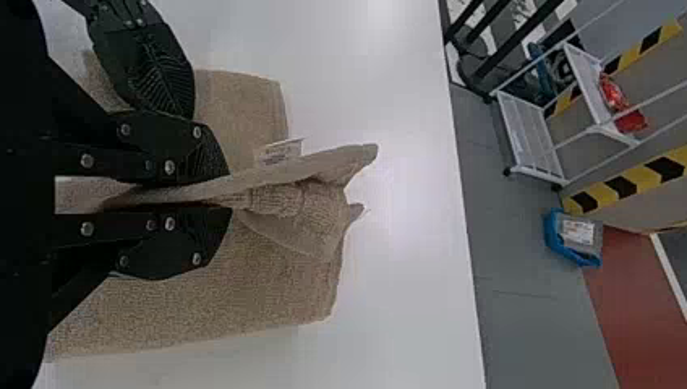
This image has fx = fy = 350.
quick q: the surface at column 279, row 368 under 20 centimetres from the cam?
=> no
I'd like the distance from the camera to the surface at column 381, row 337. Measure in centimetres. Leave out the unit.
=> 31.9
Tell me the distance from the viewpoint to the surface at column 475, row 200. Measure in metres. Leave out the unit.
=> 1.690
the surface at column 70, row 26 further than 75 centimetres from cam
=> no
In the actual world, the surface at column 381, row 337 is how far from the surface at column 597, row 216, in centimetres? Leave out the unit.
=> 219.4
